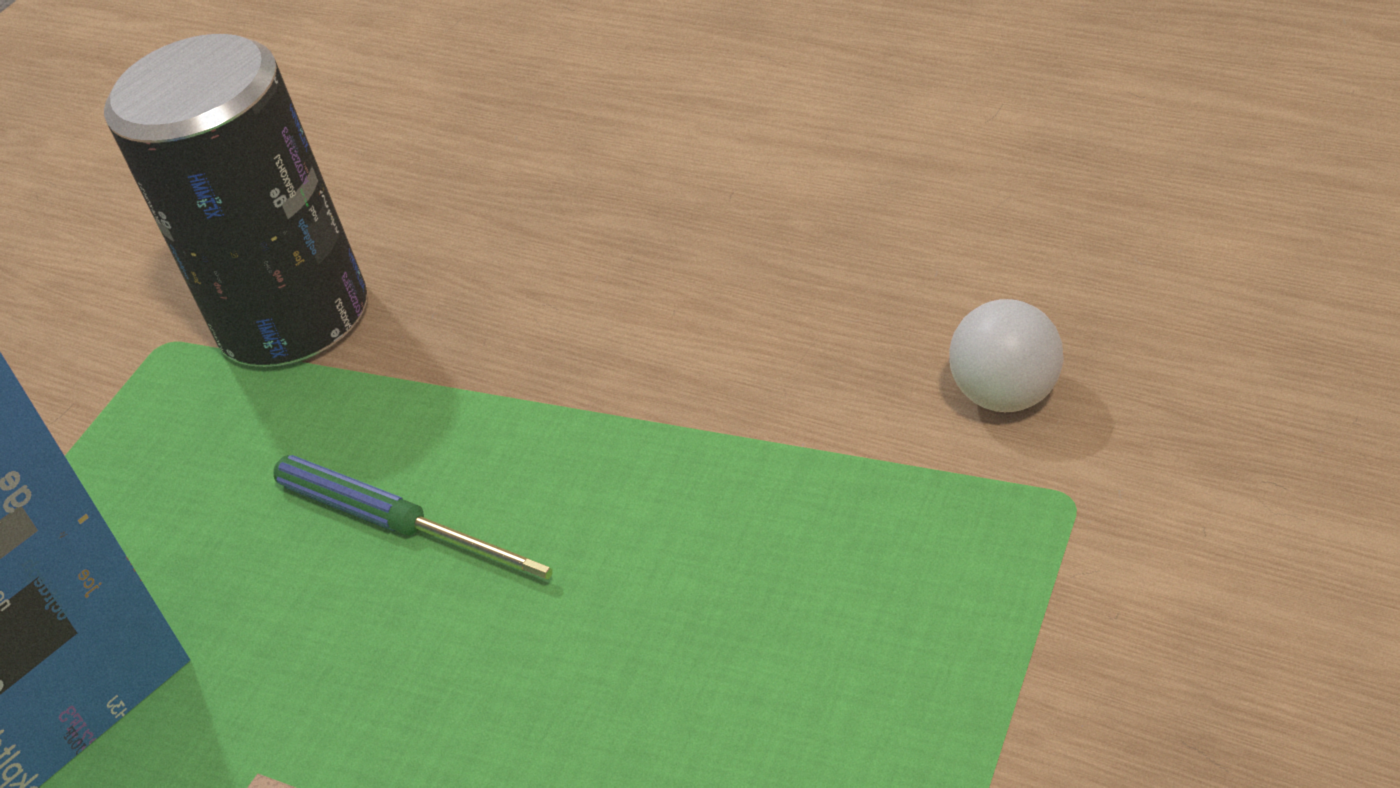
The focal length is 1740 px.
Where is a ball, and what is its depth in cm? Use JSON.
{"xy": [1006, 355], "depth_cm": 59.7}
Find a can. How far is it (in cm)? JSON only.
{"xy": [238, 197], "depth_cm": 65.1}
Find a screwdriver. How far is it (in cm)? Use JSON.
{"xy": [385, 509], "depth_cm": 62.7}
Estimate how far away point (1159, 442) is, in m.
0.602
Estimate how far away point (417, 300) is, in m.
0.729
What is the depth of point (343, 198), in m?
0.791
